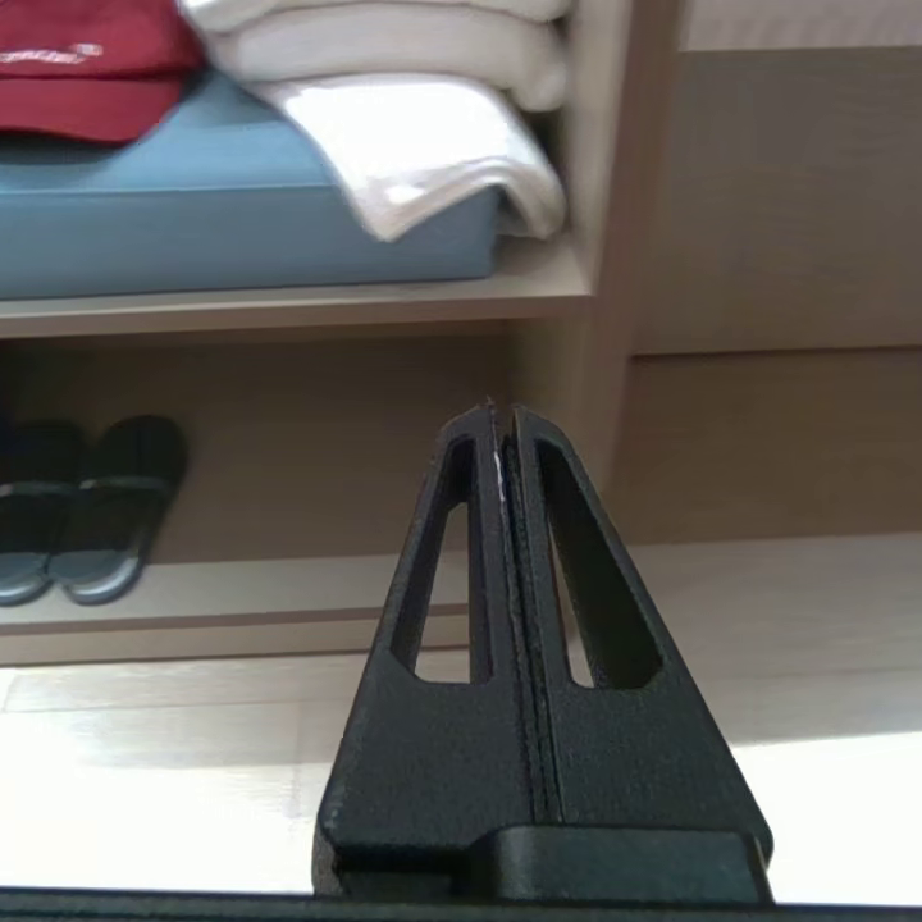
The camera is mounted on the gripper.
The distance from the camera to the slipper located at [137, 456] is 97.4 centimetres.
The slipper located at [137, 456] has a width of 10.1 centimetres.
